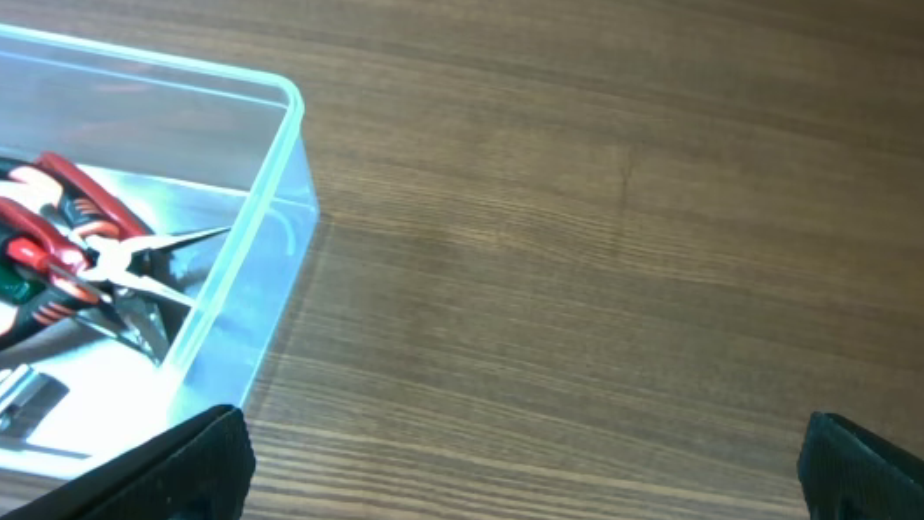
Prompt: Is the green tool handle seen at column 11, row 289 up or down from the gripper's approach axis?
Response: Down

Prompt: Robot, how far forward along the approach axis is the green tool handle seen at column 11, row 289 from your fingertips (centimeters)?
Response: Approx. 17.9 cm

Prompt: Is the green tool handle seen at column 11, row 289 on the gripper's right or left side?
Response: Left

